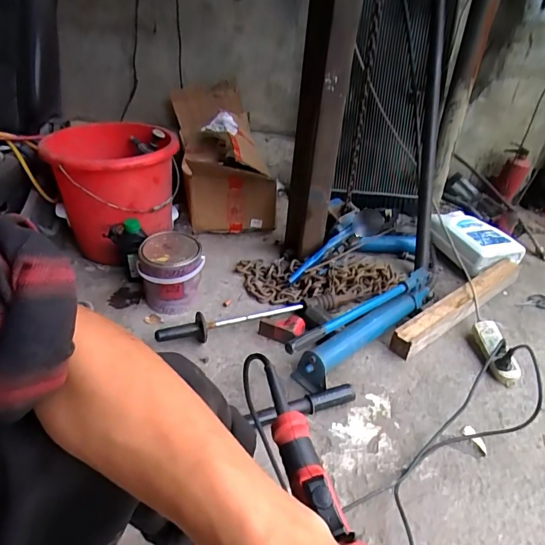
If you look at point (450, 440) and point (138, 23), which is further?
point (138, 23)

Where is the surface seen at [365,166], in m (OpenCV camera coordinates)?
(0.340, -0.388, 1.538)

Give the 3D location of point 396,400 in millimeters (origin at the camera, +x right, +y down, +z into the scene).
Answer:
(276, 284, 932)

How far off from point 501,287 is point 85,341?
1271 millimetres

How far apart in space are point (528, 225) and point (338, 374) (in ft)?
3.68

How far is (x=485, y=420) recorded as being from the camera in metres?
0.91

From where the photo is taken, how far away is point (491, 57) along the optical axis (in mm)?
1291

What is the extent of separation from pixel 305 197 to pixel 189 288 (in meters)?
0.49

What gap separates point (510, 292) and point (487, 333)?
27.8cm

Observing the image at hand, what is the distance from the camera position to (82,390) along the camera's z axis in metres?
0.25

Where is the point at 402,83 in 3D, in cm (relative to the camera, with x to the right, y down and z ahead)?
(41.9, -61.0, 135.7)

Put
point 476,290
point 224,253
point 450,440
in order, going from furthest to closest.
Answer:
1. point 224,253
2. point 476,290
3. point 450,440

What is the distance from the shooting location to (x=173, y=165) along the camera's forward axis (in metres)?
1.31

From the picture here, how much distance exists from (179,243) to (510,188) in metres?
1.29

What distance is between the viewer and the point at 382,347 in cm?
105.2

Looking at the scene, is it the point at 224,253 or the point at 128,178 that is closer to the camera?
the point at 128,178

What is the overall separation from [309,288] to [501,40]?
0.95 m

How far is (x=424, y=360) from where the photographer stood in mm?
1030

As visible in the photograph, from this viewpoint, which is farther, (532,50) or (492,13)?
(532,50)

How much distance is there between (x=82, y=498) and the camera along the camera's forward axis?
29.8cm

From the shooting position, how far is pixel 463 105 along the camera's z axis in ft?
4.26

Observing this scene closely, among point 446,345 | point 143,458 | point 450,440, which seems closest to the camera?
point 143,458

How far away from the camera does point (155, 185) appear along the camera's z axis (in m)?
1.17
